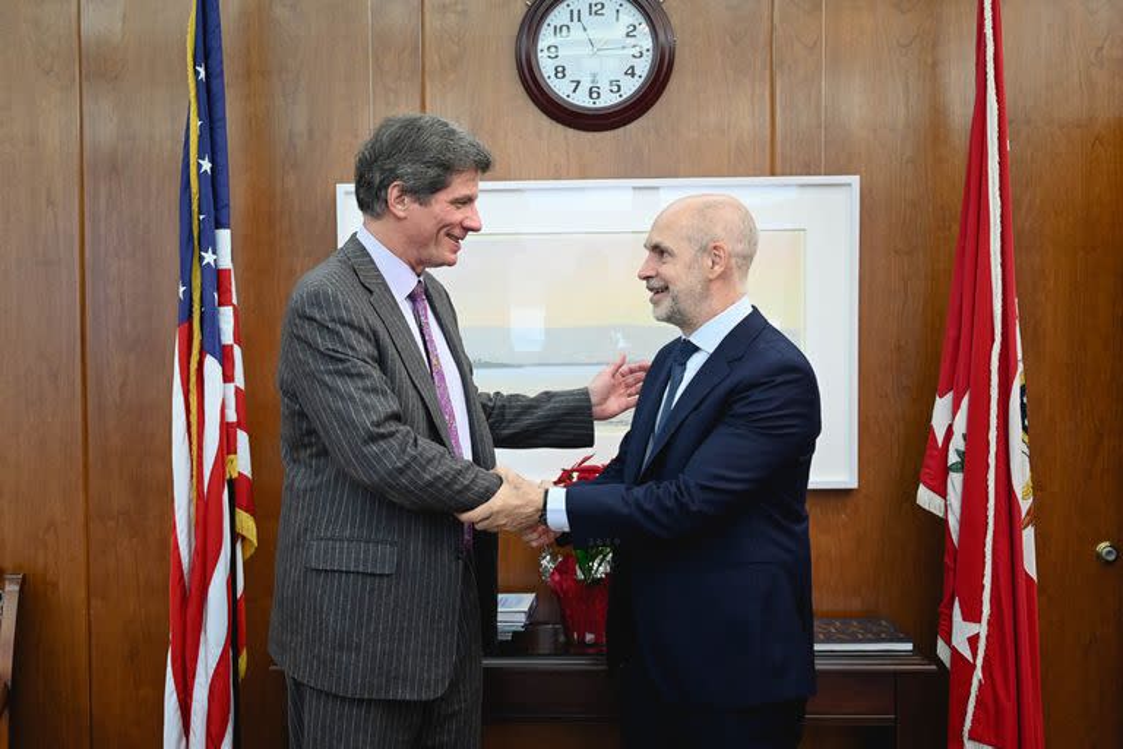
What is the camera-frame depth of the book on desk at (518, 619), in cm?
274.7
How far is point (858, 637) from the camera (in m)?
2.637
